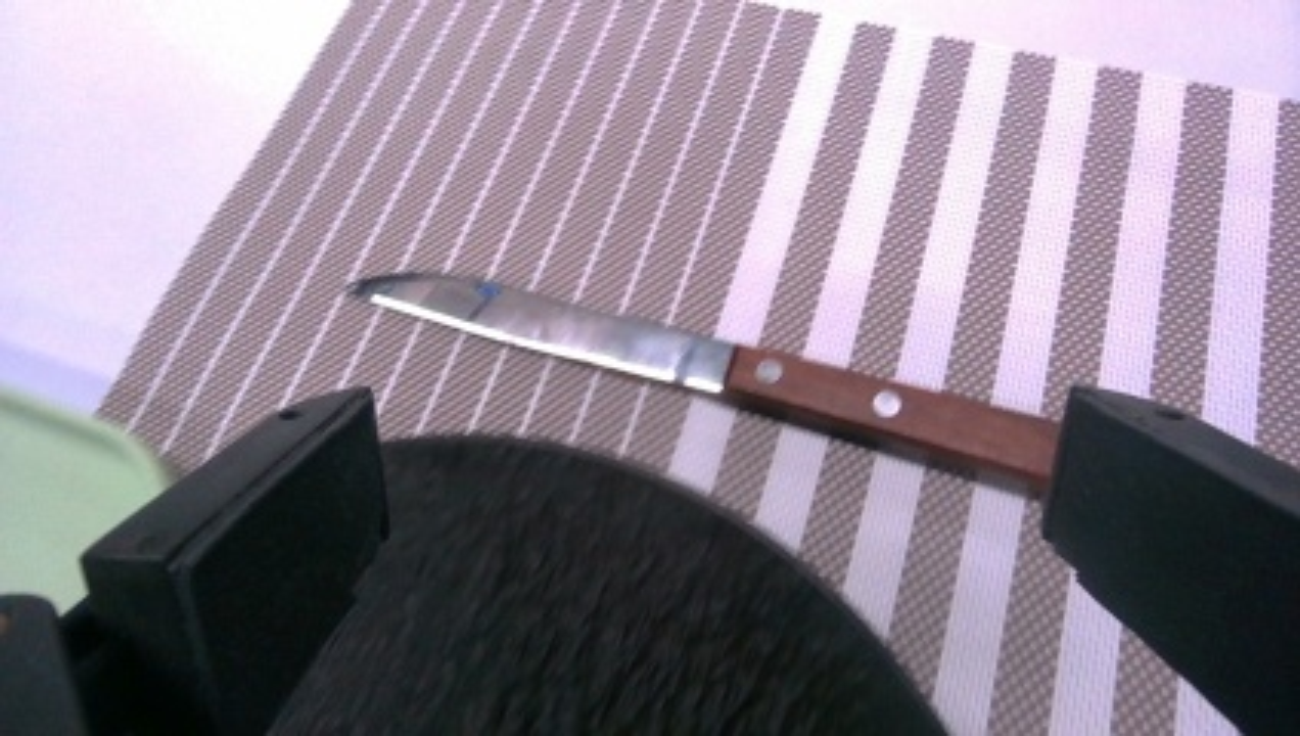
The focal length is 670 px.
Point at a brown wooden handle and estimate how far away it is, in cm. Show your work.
Position in the image: (967, 433)
Endpoints: (884, 444), (900, 385)
Apparent size = √((900 - 884)² + (444 - 385)²) = 61 px
Physical size ≈ 1.4 cm
Depth = focal length · physical size / apparent size = 670 · 1.4 / 61 = 15.4 cm
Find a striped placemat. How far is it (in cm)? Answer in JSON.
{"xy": [982, 222], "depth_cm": 17.3}
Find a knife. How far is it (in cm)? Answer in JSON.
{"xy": [872, 409], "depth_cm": 14.9}
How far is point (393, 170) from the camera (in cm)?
19.6
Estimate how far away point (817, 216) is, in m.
0.178
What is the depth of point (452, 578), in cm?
13.8
